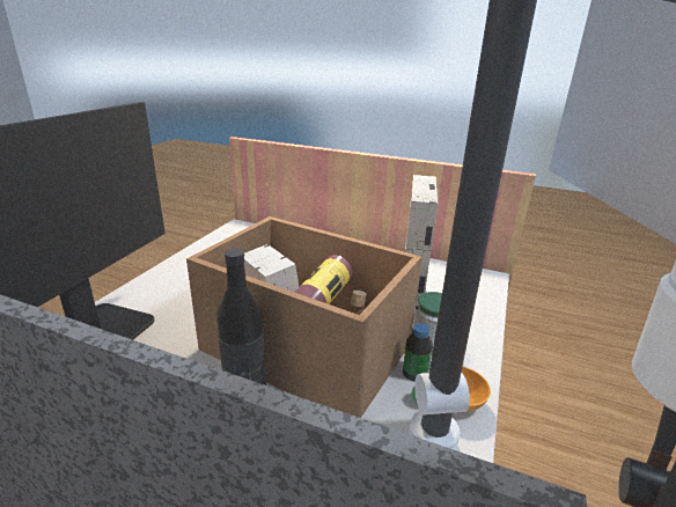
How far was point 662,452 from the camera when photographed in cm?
29.7

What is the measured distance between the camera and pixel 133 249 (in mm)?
1001

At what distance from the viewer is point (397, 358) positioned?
0.89m

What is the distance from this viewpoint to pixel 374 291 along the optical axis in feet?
3.07

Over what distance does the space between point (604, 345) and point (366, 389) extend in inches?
83.87

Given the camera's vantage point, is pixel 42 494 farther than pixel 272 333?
No

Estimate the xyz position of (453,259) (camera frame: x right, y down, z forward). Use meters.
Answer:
(0.151, 0.009, 0.565)

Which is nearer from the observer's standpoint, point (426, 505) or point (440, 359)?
point (426, 505)

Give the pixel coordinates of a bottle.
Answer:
[327, 280]

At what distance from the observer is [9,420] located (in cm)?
51.7

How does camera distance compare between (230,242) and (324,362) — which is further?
(230,242)

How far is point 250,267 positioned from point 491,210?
49.4 cm

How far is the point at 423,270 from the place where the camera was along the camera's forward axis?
3.152ft

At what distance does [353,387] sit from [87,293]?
23.83 inches

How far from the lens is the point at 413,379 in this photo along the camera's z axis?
2.803 ft

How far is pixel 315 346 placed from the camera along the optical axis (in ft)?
2.40

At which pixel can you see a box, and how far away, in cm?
(271, 267), 82.4 cm

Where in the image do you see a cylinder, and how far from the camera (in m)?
(647, 487), 0.283 m

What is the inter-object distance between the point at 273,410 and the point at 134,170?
819 mm

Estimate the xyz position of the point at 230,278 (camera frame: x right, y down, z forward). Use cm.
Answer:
(-16.9, 4.0, 67.8)
